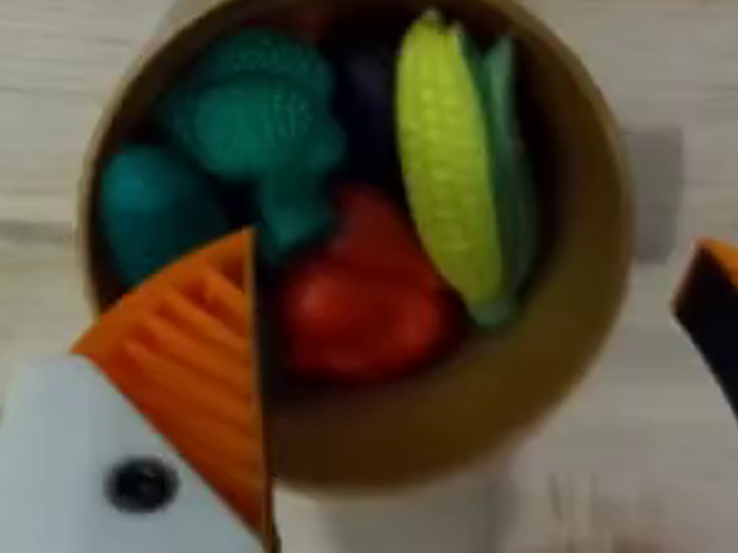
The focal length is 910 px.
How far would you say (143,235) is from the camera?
0.233 meters

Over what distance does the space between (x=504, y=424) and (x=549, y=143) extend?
0.260ft

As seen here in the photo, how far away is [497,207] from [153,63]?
0.099 meters

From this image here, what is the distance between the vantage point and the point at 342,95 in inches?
10.27

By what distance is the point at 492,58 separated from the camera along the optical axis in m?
0.243

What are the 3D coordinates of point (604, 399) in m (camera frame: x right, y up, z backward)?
(0.086, -0.046, -0.349)

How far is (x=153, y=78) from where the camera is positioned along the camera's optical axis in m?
0.238

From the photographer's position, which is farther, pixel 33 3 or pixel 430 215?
pixel 33 3

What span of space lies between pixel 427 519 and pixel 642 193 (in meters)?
0.143

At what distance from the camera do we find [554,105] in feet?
0.814

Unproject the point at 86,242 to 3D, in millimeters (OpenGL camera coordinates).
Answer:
(-73, 9, -228)

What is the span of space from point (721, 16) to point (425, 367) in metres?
0.168

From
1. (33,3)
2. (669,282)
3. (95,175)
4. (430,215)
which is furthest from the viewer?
(669,282)

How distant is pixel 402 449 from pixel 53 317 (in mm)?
144

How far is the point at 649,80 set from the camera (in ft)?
1.104

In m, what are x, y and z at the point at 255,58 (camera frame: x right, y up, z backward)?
(-0.031, 0.060, -0.248)

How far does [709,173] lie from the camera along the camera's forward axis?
343mm

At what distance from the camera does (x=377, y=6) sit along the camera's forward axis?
259 millimetres

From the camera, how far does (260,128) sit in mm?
242

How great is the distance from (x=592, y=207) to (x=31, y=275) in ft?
0.645

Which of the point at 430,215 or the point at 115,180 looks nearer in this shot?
the point at 115,180

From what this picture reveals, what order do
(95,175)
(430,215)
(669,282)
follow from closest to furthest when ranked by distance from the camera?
1. (95,175)
2. (430,215)
3. (669,282)

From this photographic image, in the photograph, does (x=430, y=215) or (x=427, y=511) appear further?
(x=427, y=511)
